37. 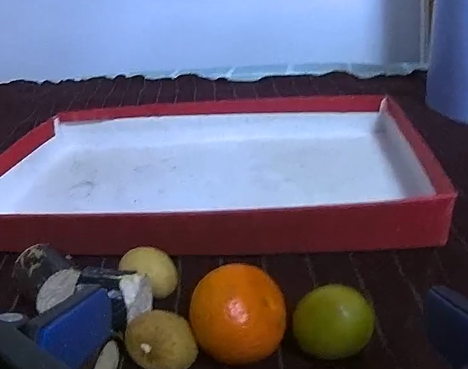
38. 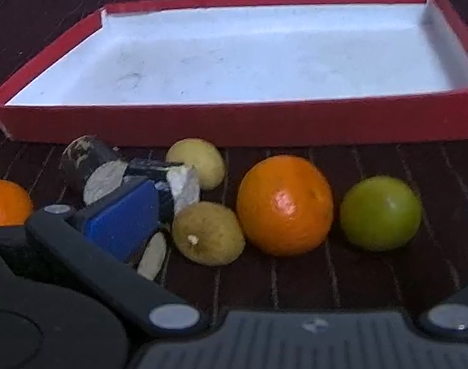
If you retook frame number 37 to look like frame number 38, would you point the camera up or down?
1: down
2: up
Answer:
1
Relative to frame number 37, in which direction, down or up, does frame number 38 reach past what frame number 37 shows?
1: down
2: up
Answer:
1
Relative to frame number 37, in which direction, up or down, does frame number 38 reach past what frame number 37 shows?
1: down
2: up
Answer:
1
